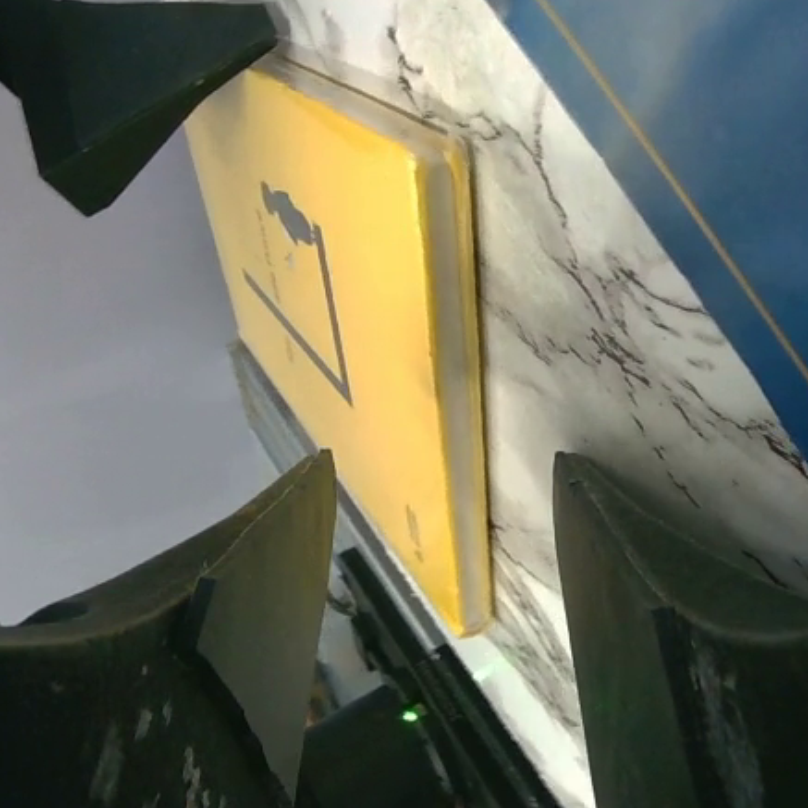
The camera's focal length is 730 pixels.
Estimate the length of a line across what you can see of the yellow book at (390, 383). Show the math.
Real size ≈ 16.4 cm
Edge pixels: (307, 70), (456, 632)
Size in the image = √((456 − 307)² + (632 − 70)²) = 581 px
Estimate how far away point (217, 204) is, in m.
0.298
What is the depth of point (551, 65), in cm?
9.5
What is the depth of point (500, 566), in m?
0.204
